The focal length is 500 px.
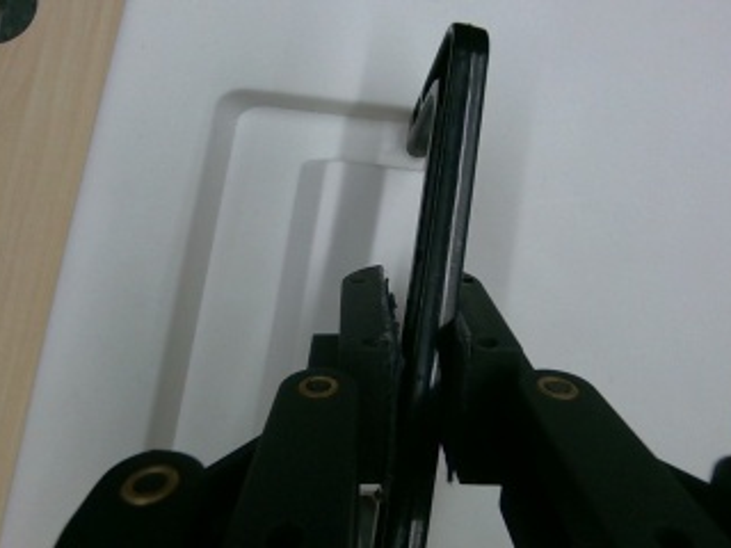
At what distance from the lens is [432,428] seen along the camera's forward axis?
0.085 m

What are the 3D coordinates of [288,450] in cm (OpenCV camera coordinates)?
(-0.9, 2.1, 5.9)

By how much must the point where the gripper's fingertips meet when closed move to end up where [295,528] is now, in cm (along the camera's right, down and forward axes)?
(-1.6, 1.8, -6.4)

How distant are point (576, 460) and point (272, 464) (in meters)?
0.035

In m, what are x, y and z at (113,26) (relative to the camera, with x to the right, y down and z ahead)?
(-0.152, -0.150, 0.296)

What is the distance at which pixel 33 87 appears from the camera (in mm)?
294

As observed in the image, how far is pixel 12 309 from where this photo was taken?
0.278 metres

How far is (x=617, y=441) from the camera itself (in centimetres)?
6.1

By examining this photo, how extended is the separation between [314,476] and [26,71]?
344 mm

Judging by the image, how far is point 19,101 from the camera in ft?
0.963

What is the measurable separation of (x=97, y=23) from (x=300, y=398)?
322 mm

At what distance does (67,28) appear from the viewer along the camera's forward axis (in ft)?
0.976

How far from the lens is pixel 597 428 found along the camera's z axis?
2.49 inches

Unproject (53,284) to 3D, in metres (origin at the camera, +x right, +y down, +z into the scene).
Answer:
(-0.177, 0.006, 0.278)

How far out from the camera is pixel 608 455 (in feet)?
0.191

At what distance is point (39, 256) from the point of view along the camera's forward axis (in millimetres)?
281
